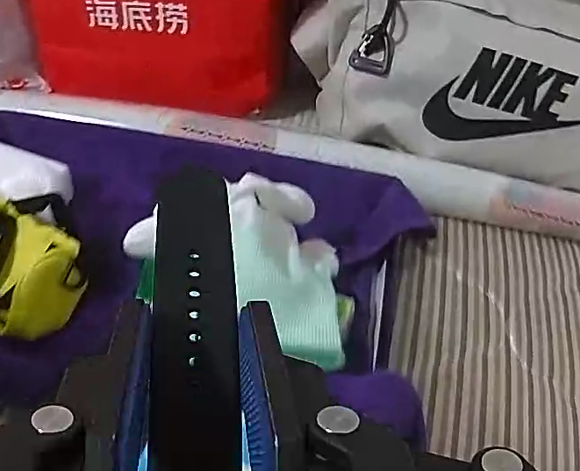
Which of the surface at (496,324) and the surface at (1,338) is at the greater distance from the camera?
The surface at (496,324)
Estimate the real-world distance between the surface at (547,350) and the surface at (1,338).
Approximately 331 mm
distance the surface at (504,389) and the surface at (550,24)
Approximately 256 mm
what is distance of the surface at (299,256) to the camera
Approximately 289 mm
